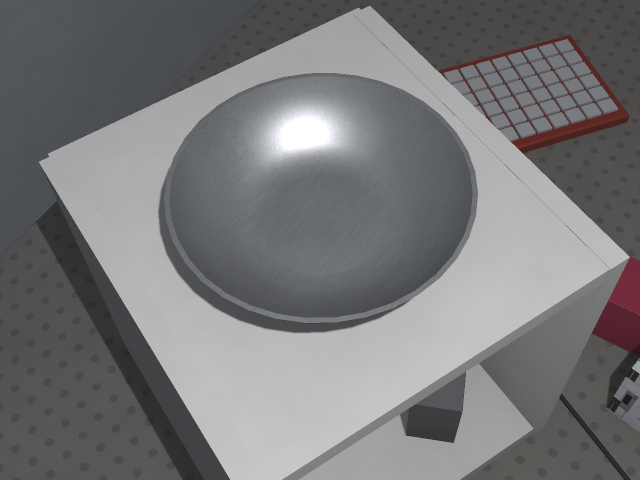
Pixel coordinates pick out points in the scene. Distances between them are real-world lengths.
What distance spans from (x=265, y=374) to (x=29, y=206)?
0.713 metres

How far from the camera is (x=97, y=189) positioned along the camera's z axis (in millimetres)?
541

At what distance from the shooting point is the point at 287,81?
0.534 meters

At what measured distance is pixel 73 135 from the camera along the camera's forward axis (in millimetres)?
1094

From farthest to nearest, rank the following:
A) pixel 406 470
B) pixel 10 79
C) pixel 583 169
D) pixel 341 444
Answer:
pixel 10 79
pixel 583 169
pixel 406 470
pixel 341 444

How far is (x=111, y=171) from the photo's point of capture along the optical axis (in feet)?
1.801

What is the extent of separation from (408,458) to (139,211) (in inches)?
12.27

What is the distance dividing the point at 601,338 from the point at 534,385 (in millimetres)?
135

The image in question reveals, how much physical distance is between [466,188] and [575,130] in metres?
0.442

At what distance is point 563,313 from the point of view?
0.569m

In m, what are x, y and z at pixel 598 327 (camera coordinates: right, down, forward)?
(0.245, 0.077, 0.753)

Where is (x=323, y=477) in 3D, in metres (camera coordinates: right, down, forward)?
(0.003, 0.190, 0.685)

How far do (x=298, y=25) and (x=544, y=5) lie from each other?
291mm

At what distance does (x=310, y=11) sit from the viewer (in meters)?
1.014

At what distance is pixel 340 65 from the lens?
59.6 cm

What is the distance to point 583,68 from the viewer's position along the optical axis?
92.6 centimetres

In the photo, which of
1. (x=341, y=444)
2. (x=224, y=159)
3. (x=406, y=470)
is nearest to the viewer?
(x=341, y=444)

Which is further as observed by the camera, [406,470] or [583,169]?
[583,169]

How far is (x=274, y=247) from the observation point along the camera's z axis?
1.666 feet

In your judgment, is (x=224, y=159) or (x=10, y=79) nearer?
(x=224, y=159)

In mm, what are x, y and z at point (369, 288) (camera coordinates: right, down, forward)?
(28, 27, 484)

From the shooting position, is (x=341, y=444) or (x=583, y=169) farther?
(x=583, y=169)

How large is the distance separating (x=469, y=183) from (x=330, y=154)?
0.100 metres
